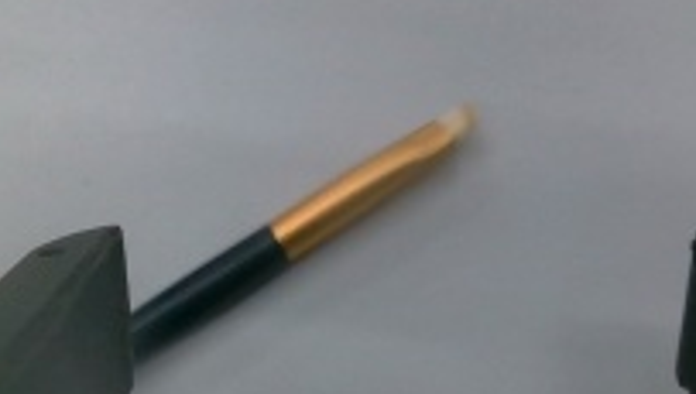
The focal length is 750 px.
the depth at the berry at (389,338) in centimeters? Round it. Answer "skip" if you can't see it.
skip
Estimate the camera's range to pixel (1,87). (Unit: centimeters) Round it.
14 centimetres
